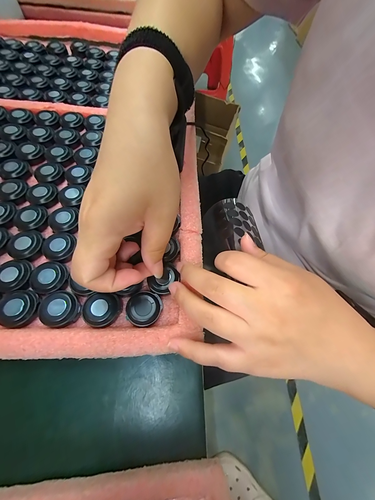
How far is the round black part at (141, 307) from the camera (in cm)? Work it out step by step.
Opposite edges: (125, 309), (162, 309)
Real size: about 3.2 cm
Size in the image = 162 - 125 = 37 px
Focal length: about 210 px
Depth = focal length * real size / size in the image = 210 * 3.2 / 37 = 18.2 cm
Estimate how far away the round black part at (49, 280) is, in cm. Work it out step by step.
Opposite edges: (29, 278), (68, 278)
Real size: about 3.4 cm
Size in the image = 68 - 29 = 39 px
Depth = focal length * real size / size in the image = 210 * 3.4 / 39 = 18.3 cm
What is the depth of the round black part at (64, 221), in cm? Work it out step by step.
Opposite edges: (47, 220), (78, 220)
Real size: about 3.1 cm
Size in the image = 78 - 47 = 31 px
Depth = focal length * real size / size in the image = 210 * 3.1 / 31 = 21.0 cm
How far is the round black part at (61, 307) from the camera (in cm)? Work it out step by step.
Opposite edges: (38, 309), (80, 309)
Real size: about 3.5 cm
Size in the image = 80 - 38 = 42 px
Depth = focal length * real size / size in the image = 210 * 3.5 / 42 = 17.5 cm
